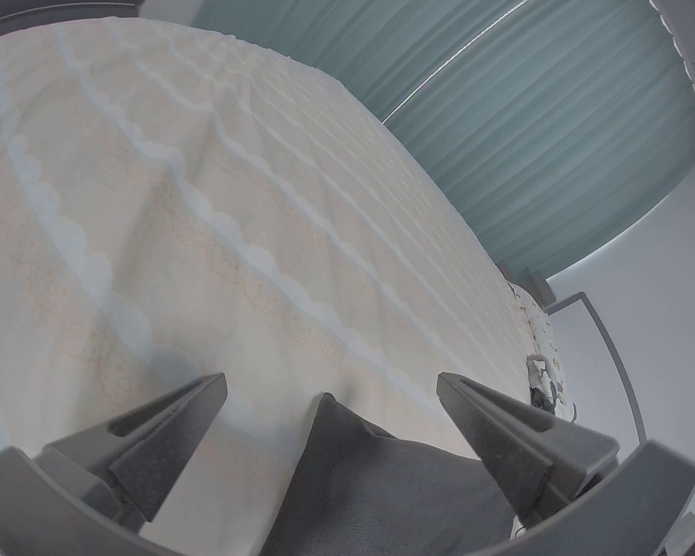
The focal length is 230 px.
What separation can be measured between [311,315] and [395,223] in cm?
23.3

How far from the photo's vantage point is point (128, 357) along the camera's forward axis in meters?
0.064

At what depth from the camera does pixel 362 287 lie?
0.196 m

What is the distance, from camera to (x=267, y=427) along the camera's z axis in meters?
0.093

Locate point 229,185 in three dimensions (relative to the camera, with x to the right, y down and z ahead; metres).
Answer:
(-0.082, -0.064, 0.140)

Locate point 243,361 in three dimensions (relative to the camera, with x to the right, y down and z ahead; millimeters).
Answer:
(-49, 40, 100)

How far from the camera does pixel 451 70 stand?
0.931 m

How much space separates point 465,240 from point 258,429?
2.835 feet

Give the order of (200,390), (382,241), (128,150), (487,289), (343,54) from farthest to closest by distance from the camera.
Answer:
(343,54) → (487,289) → (382,241) → (128,150) → (200,390)

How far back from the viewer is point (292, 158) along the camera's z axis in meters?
0.216

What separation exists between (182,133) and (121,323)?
142mm

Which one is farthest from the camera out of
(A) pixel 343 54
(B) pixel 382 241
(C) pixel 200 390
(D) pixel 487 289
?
(A) pixel 343 54

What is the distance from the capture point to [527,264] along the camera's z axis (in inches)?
61.57

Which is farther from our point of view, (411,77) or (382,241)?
(411,77)

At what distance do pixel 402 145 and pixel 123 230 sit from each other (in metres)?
1.085

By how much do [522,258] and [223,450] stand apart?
80.72 inches

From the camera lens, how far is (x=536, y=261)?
1525 mm

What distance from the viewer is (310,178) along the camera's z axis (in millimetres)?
220

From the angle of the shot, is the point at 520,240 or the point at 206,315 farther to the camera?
the point at 520,240

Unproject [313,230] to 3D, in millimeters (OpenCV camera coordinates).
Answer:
(-28, -38, 184)

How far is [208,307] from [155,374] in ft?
0.130

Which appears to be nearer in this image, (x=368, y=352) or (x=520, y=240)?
(x=368, y=352)

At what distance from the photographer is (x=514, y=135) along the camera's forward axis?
41.61 inches
